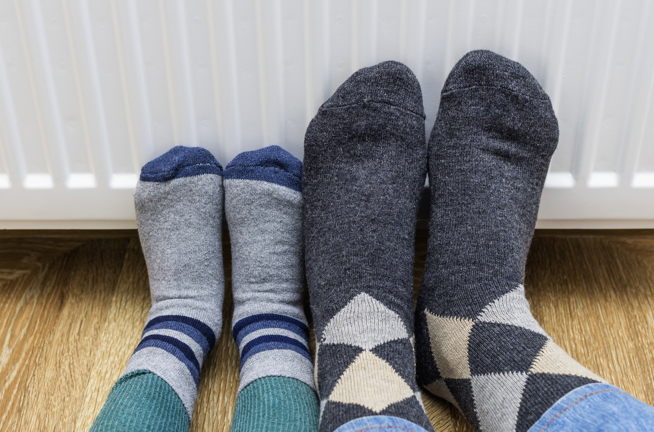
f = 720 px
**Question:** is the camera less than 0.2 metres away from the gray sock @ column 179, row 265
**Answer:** nope

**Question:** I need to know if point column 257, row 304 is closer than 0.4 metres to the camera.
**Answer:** nope

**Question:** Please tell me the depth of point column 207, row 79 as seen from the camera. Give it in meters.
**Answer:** approximately 0.523 metres

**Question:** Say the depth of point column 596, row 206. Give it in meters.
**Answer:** approximately 0.568 metres

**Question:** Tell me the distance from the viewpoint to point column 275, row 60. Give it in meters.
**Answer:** approximately 0.516 metres

